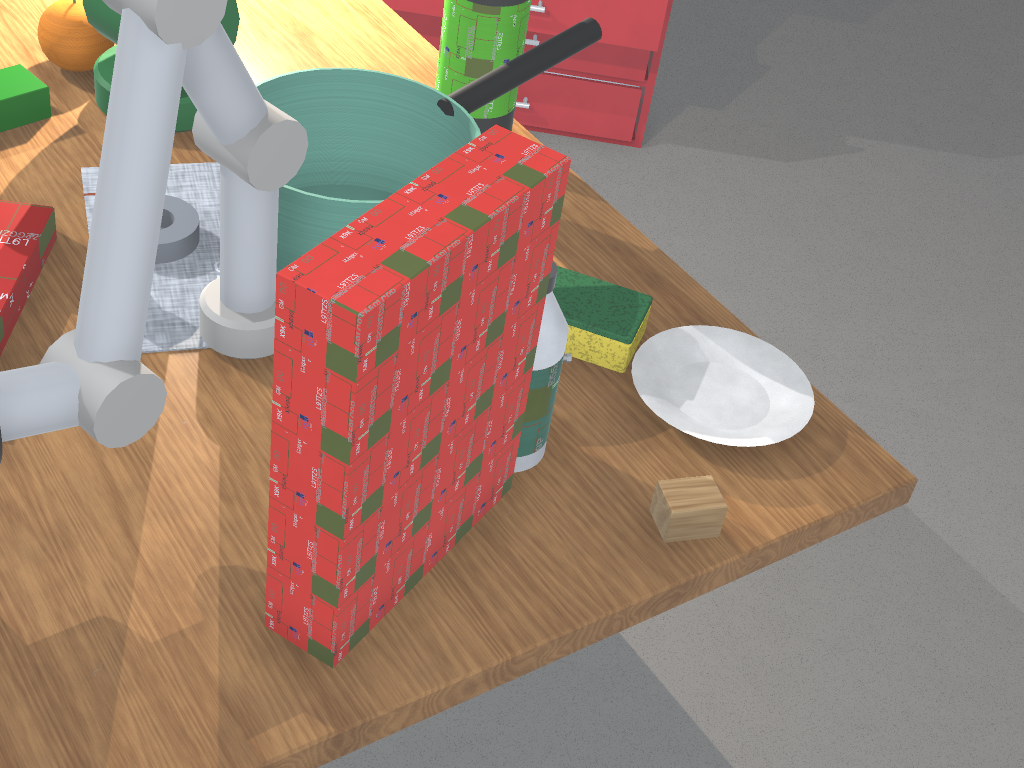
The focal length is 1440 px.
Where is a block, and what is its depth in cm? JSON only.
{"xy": [688, 508], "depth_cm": 97.5}
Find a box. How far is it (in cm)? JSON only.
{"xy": [404, 384], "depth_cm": 77.7}
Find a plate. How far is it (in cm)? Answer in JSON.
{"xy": [723, 386], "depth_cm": 112.2}
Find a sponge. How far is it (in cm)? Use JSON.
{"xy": [601, 318], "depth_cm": 111.5}
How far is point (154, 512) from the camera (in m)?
0.950
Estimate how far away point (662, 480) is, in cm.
99.3
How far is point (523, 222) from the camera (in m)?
0.818
